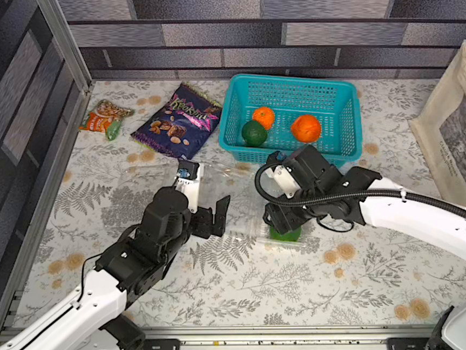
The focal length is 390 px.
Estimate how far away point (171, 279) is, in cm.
85.7
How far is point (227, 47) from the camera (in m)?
1.19
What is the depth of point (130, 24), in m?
1.12
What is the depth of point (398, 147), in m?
1.08
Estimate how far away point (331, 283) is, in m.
0.85
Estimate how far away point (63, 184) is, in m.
1.01
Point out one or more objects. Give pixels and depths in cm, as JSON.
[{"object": "purple candy bag", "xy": [181, 126], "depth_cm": 105.5}, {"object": "small orange green snack bag", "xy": [107, 117], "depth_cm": 109.1}]
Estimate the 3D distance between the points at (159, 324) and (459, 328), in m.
0.56
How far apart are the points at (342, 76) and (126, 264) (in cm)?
91.3
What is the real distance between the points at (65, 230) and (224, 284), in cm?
40.3
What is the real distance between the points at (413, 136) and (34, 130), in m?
1.02
